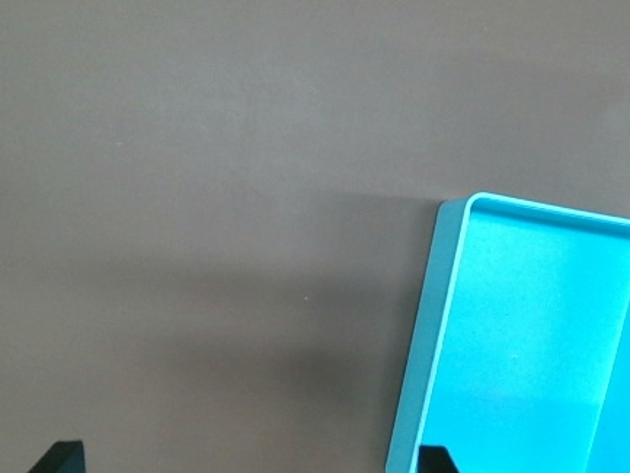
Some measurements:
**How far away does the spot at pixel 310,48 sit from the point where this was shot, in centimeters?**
About 54.4 centimeters

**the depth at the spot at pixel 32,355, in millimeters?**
About 549 millimeters

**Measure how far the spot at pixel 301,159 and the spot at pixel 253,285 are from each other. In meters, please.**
About 0.134 meters

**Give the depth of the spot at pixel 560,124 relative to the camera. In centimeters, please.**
About 57.2 centimeters

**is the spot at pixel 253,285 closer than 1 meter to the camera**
Yes

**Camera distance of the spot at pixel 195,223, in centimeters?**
About 55.0 centimeters

